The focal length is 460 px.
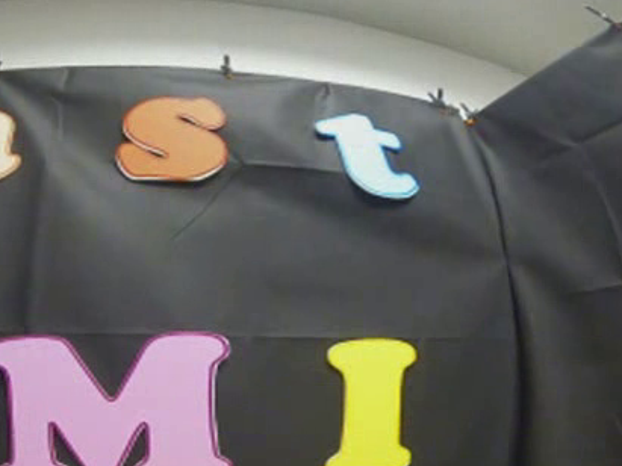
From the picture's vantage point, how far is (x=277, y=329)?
2.405 ft

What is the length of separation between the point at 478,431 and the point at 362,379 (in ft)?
1.084

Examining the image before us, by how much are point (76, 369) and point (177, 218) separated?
0.325 m

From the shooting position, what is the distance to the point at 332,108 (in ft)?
3.262

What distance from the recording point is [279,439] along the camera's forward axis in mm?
666

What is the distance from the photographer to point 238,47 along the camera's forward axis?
1133 millimetres

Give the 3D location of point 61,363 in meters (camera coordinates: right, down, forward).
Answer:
(-0.364, 0.209, 0.574)

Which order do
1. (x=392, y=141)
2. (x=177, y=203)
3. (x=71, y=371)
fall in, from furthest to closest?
(x=392, y=141), (x=177, y=203), (x=71, y=371)

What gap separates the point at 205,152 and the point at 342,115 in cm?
34.1

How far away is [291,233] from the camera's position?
0.813m

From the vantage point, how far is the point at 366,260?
0.854m

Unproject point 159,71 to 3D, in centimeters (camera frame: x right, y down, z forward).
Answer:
(-28.2, -41.8, 89.6)

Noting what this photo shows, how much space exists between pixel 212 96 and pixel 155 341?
0.582m

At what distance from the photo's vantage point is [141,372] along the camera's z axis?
618 millimetres

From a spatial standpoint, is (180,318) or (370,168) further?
(370,168)

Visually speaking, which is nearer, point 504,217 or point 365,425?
point 365,425

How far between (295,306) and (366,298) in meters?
0.143

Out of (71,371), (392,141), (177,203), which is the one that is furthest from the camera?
(392,141)

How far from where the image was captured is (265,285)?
0.755 metres

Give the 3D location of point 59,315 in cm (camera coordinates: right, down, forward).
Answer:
(-37.5, 12.9, 60.5)

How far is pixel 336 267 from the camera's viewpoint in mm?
822

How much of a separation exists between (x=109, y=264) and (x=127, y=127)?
0.322 metres

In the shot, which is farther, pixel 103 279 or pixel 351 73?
pixel 351 73
